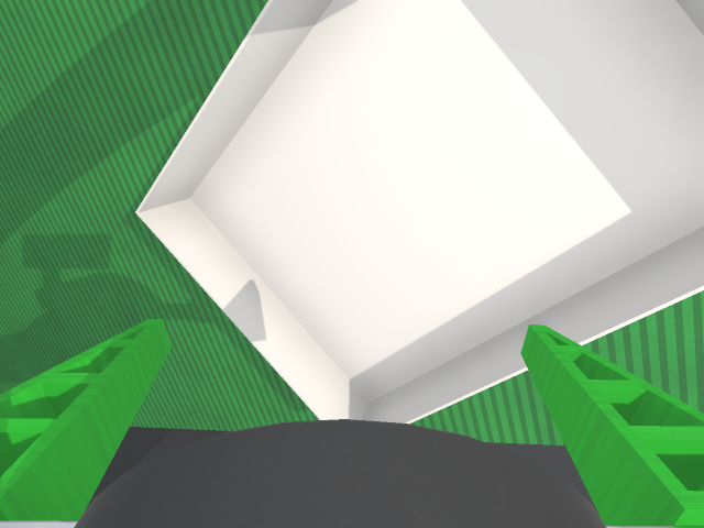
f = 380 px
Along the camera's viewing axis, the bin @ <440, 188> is 25.1cm out.
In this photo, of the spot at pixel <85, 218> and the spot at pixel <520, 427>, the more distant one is the spot at pixel <85, 218>.
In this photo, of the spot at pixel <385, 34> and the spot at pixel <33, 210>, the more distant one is the spot at pixel <33, 210>.
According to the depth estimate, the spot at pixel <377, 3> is 22.6cm from the camera.
